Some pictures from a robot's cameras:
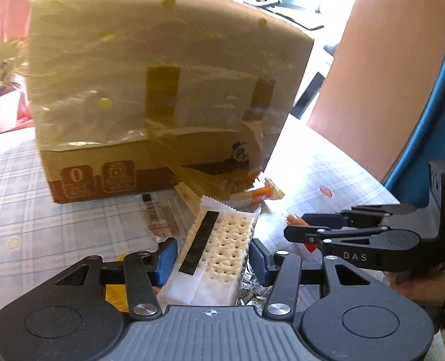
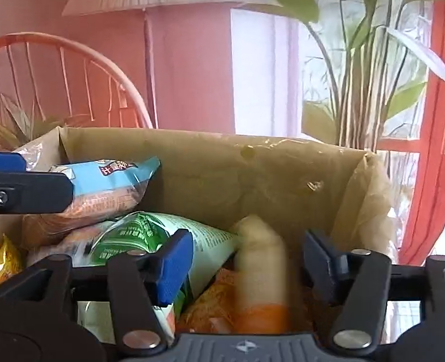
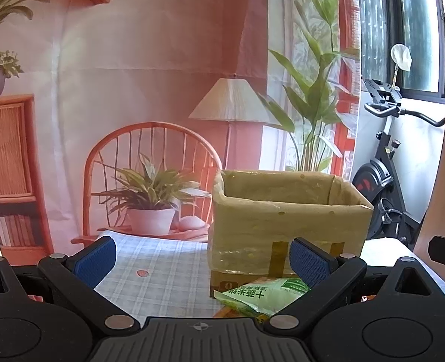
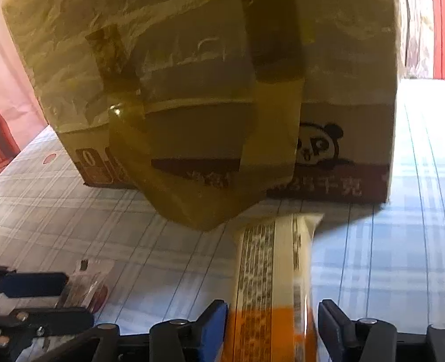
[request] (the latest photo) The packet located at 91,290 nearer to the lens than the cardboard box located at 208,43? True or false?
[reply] false
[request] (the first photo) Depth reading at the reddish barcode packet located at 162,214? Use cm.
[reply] about 23.4 centimetres
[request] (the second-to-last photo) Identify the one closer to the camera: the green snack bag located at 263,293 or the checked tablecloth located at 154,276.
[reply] the green snack bag
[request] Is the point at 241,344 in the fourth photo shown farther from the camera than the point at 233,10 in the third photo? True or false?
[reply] false
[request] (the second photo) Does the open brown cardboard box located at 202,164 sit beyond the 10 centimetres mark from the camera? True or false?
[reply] true
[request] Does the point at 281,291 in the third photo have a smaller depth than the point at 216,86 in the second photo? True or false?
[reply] true
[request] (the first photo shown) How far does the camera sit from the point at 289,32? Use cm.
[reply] about 19.0 centimetres
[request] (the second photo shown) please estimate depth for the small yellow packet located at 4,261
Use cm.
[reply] about 23.4 centimetres
